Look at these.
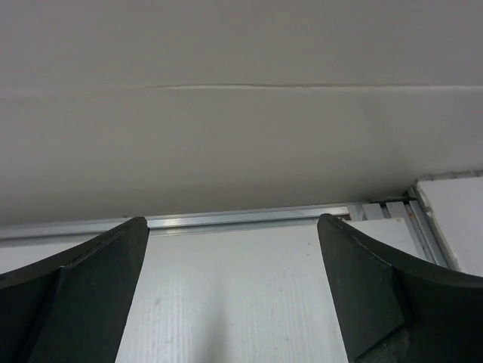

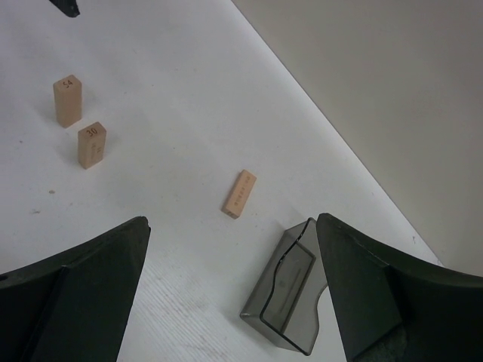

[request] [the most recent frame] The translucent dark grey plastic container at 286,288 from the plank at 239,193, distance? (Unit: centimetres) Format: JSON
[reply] {"answer_cm": 15.6}
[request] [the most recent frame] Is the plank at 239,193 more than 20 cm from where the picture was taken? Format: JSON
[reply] {"answer": true}
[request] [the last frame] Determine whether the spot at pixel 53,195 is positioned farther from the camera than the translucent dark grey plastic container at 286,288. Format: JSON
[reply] {"answer": false}
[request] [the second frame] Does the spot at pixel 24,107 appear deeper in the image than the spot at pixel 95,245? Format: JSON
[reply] {"answer": true}
